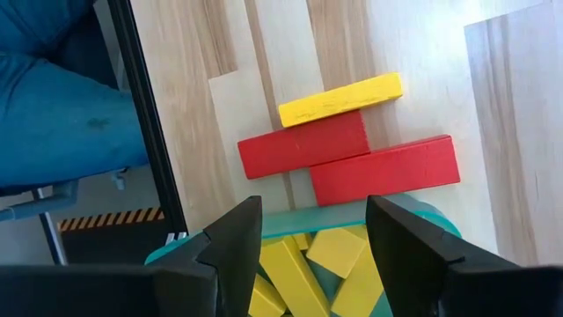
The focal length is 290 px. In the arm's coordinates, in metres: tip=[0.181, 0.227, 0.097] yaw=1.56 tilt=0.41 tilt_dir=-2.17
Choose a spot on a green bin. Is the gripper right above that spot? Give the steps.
Green bin: at (330, 219)
Where the gripper would land: (345, 172)
Offset right in the picture ≈ -0.003 m
Offset up in the picture ≈ -0.021 m
Picture right, in the arm's axes = (cos(yaw), sin(yaw)) = (cos(1.56), sin(1.56)) = (0.011, 1.000)
Picture up, in the arm's axes = (-sin(yaw), cos(yaw)) = (-1.000, 0.011)
Move = offset right × picture right + offset up × picture up = -0.003 × (0.011, 1.000) + (-0.021) × (-1.000, 0.011) = (0.021, -0.003) m
Goal = tip + move = (0.181, 0.227) + (0.021, -0.003) = (0.202, 0.224) m
Length of the move = √(0.021² + (-0.003)²) = 0.021 m
Lined up (within 0.02 m)? 0.021 ≥ 0.02, so no
